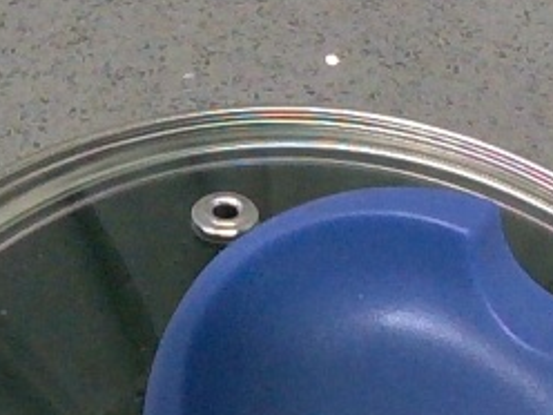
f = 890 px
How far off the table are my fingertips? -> 12.2 centimeters.
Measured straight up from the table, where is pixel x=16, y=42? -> 0.0 centimeters.
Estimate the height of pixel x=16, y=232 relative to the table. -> 9.1 centimeters.
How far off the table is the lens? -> 20.9 centimeters.
